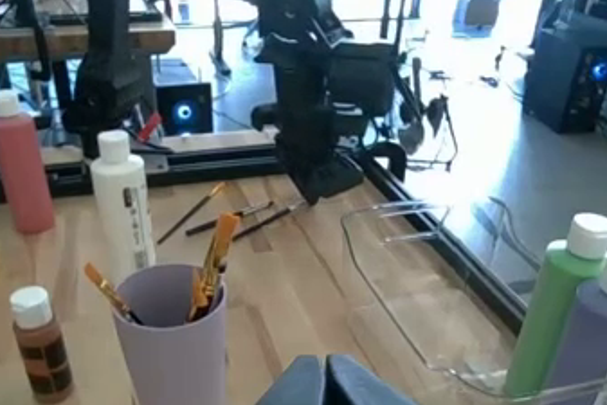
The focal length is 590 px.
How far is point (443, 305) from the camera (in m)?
0.599
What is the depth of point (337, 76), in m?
0.604
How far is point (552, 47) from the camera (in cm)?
320.0
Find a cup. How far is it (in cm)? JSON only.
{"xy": [172, 350], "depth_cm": 37.5}
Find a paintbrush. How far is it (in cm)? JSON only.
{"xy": [112, 299], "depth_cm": 37.2}
